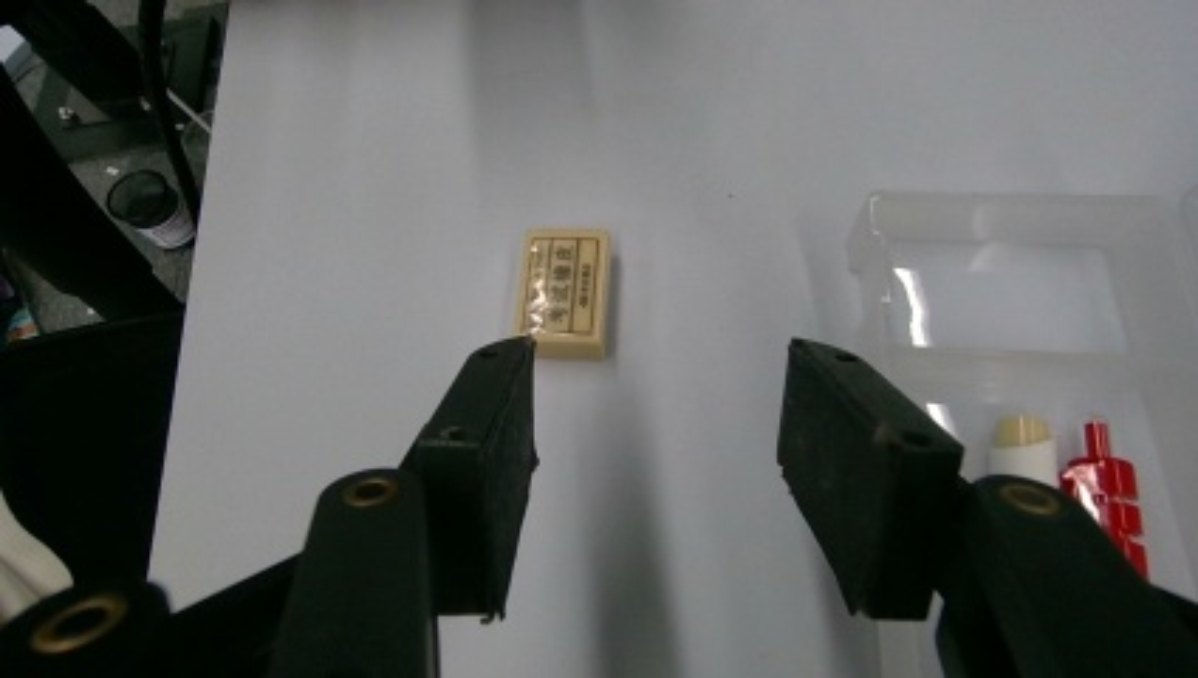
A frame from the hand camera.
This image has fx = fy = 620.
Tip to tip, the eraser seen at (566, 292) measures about three centimetres.
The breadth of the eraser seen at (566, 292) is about two centimetres.
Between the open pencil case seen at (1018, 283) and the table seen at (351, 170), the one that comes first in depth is the open pencil case.
